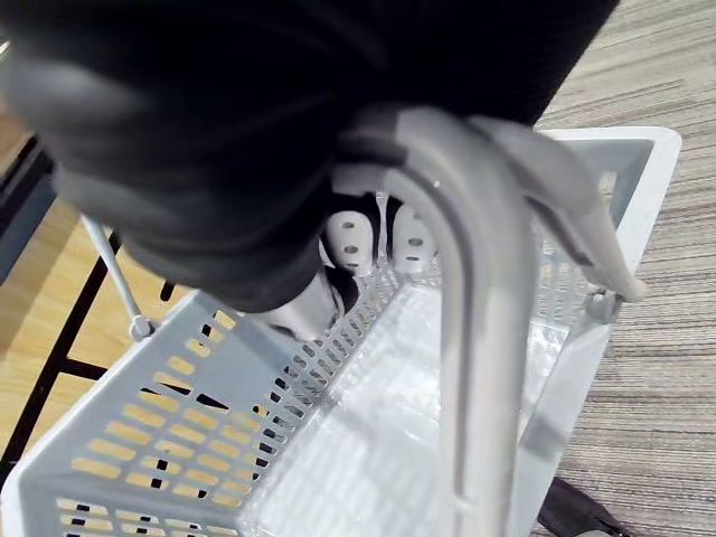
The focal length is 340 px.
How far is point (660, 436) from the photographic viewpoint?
1.639 feet

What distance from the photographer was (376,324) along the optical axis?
396 millimetres

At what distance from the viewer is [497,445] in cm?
7.0

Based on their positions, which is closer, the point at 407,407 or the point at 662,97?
the point at 407,407

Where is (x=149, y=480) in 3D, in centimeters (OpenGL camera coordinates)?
(-15.7, -15.6, -26.3)

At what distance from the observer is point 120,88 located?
1.68 inches

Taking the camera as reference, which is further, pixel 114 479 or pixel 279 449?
pixel 279 449

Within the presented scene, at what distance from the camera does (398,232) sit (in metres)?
0.094

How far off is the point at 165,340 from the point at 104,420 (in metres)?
0.062

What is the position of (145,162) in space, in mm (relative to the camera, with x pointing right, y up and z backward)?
(-29, 17, -49)

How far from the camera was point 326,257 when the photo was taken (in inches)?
4.23

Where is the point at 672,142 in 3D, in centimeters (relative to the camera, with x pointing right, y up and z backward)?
(18.0, 7.7, -18.5)

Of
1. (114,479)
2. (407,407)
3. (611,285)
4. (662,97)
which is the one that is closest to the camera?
(611,285)

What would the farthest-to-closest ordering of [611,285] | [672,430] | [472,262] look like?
1. [672,430]
2. [611,285]
3. [472,262]

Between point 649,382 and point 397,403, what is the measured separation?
1.559 ft

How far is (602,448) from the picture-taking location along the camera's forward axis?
519 millimetres

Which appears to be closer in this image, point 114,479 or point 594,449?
point 114,479

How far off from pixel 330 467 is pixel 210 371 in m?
0.150

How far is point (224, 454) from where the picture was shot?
1.016 ft

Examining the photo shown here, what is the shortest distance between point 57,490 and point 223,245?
0.260 meters

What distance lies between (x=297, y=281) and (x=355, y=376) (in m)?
0.309

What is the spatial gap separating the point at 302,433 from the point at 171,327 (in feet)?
0.601

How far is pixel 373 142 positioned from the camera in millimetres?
59
